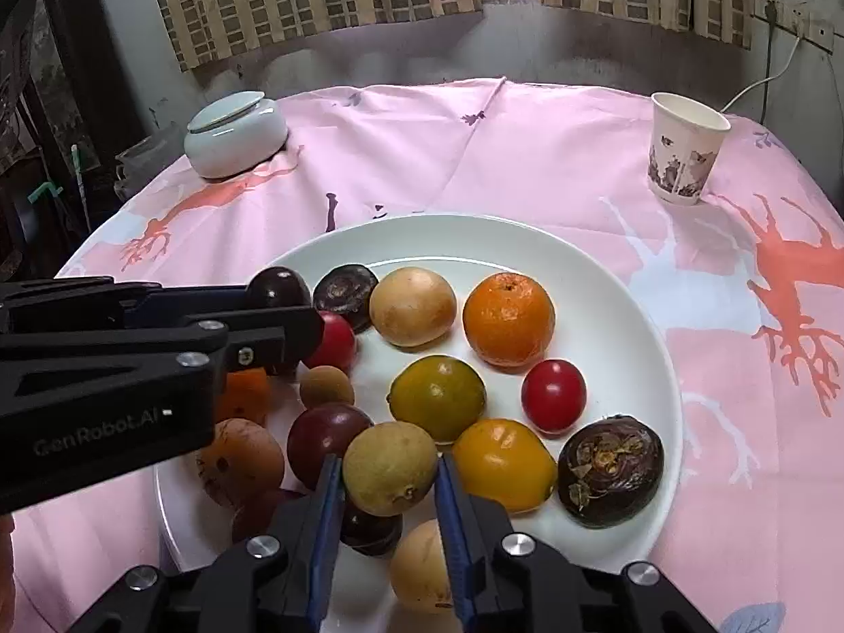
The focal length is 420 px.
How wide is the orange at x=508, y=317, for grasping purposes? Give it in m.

0.045

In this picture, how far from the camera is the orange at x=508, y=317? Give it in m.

0.187

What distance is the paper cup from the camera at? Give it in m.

0.221

